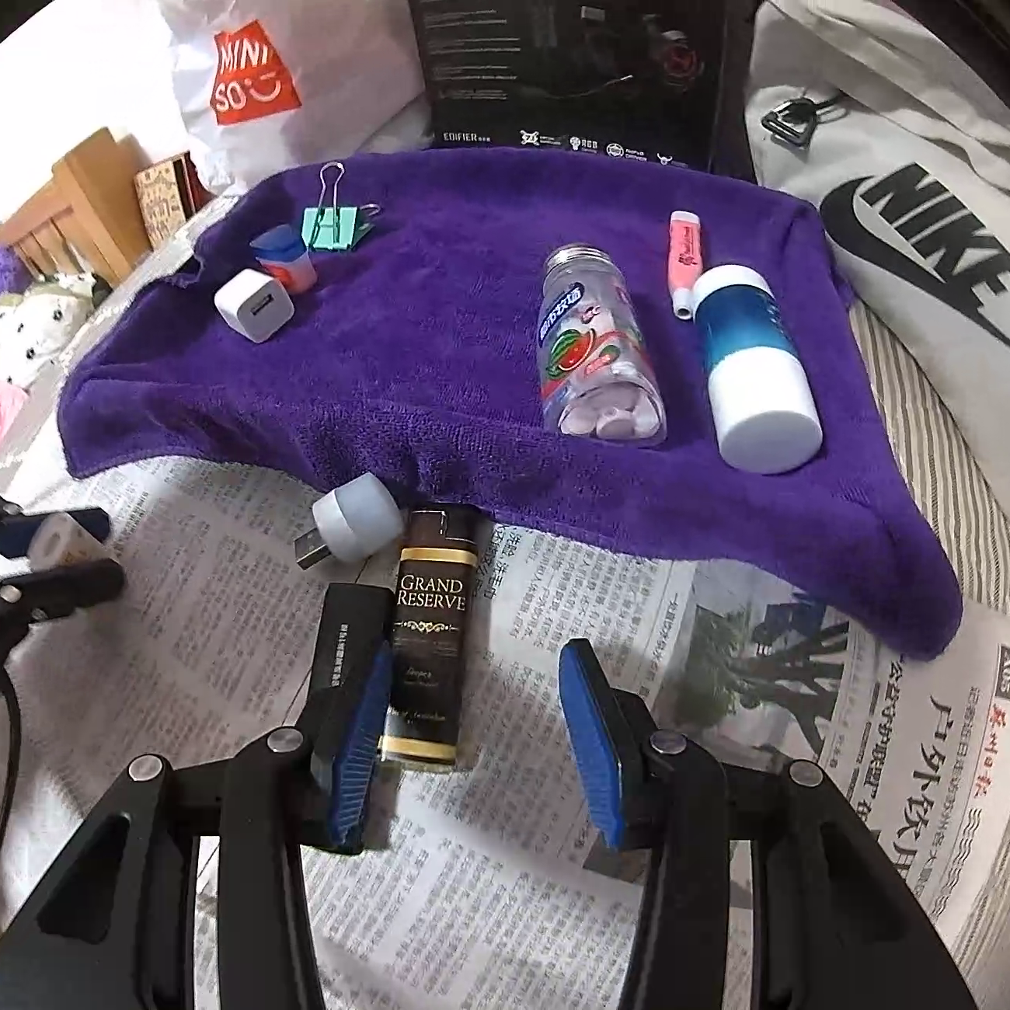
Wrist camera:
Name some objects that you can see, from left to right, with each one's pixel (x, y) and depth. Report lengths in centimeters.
1. white USB charger: [253, 303]; 18.7 cm
2. teal binder clip: [335, 228]; 22.3 cm
3. purple towel: [409, 363]; 18.2 cm
4. brown and gold bottle: [439, 558]; 13.9 cm
5. clear candy bottle: [597, 380]; 12.9 cm
6. pink tube: [685, 260]; 17.9 cm
7. white and blue bottle: [766, 419]; 11.8 cm

